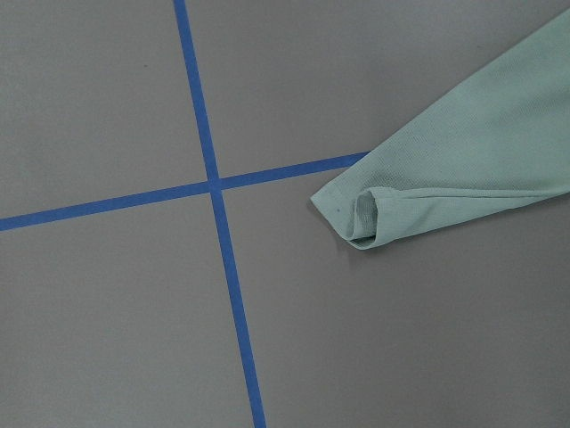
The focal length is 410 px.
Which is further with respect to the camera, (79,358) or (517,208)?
(517,208)

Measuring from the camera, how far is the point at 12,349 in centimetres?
34.1

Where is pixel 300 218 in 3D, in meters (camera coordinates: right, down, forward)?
(0.013, 0.001, 0.358)

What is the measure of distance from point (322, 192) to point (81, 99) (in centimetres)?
21.9

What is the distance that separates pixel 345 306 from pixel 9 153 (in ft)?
1.020

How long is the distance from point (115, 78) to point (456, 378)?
0.392m

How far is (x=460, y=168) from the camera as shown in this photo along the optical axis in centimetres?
36.2

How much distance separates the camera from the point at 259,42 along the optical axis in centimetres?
35.9

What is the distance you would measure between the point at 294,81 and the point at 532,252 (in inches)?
10.22

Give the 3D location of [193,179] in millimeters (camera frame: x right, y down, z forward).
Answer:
(-78, -31, 353)

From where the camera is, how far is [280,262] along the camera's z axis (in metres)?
0.355

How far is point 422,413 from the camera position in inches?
14.15

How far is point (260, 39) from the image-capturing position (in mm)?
359

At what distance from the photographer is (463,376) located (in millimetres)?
362

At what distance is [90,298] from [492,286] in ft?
1.137

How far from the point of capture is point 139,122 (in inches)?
13.83

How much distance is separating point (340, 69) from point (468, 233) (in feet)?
0.600

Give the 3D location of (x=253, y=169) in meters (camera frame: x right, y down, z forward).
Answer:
(-0.028, -0.040, 0.356)

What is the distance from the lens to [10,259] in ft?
1.125
